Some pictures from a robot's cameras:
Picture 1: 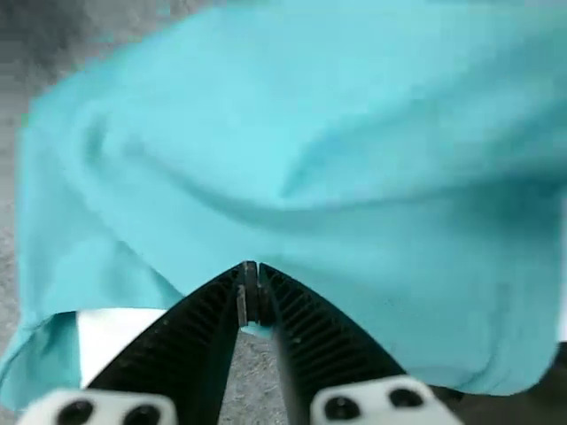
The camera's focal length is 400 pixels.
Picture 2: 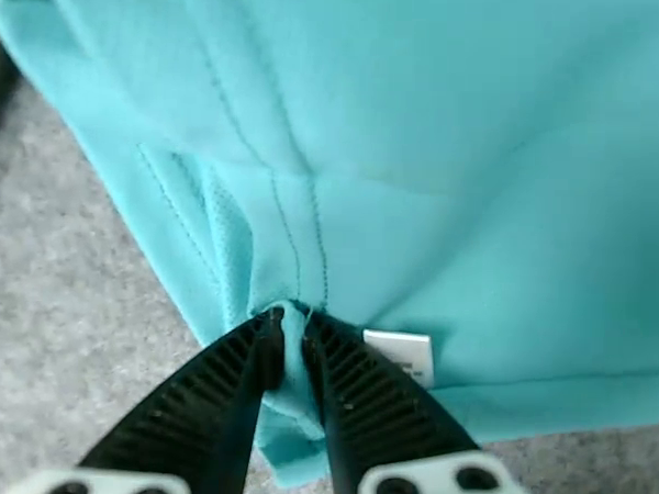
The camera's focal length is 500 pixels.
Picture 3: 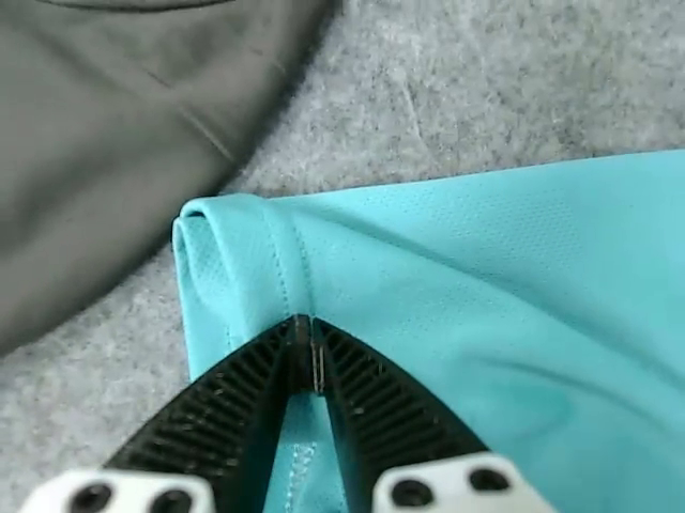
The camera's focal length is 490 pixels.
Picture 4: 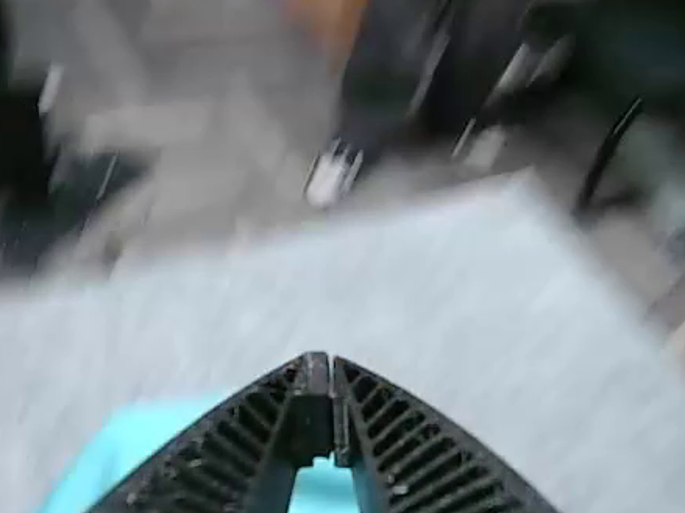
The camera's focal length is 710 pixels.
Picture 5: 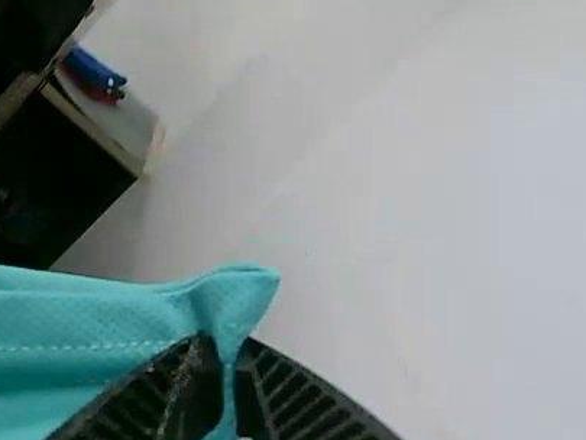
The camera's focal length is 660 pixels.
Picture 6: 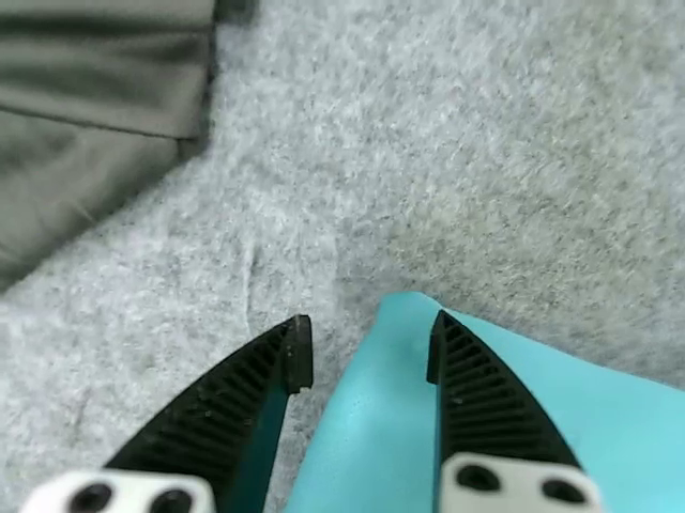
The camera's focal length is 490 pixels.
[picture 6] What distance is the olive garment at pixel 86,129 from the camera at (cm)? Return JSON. {"answer_cm": 12.3}
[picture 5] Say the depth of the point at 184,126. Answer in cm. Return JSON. {"answer_cm": 121.9}
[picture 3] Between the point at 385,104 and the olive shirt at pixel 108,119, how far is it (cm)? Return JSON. {"answer_cm": 8.1}
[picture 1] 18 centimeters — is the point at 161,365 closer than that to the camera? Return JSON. {"answer": true}
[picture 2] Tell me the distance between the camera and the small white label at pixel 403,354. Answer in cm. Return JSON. {"answer_cm": 13.0}
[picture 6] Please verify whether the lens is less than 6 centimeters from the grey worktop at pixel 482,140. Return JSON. {"answer": false}
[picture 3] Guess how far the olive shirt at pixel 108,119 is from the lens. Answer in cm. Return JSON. {"answer_cm": 14.4}
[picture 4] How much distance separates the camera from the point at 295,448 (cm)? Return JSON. {"answer_cm": 11.7}
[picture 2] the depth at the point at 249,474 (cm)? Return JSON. {"answer_cm": 14.4}
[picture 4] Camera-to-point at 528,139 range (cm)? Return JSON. {"answer_cm": 182.7}
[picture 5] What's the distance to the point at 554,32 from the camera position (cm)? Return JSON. {"answer_cm": 78.4}
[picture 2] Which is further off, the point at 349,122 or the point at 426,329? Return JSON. {"answer": "point at 426,329"}
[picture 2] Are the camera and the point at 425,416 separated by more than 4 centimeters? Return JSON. {"answer": true}
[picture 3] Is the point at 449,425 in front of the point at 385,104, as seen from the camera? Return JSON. {"answer": true}
